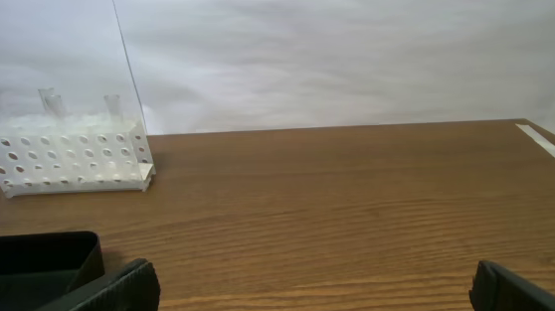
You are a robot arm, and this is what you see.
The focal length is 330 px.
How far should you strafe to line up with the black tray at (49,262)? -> Should be 262 millimetres left.
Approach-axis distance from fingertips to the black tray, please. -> Something like 161 millimetres.
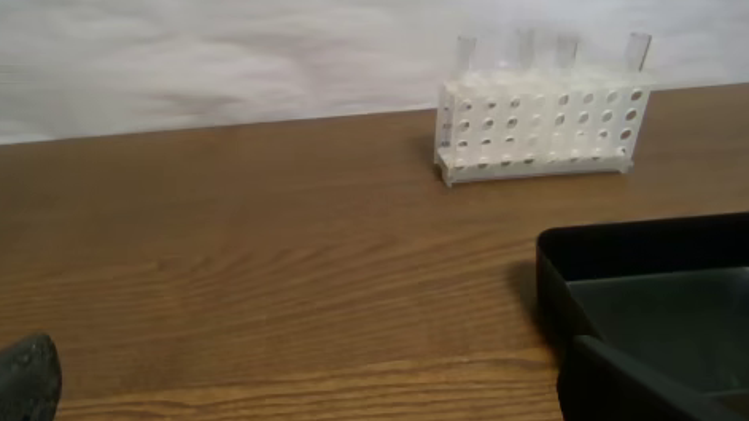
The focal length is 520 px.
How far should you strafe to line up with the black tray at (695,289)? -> Should be 252 millimetres right.
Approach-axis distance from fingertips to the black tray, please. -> Something like 223 millimetres.
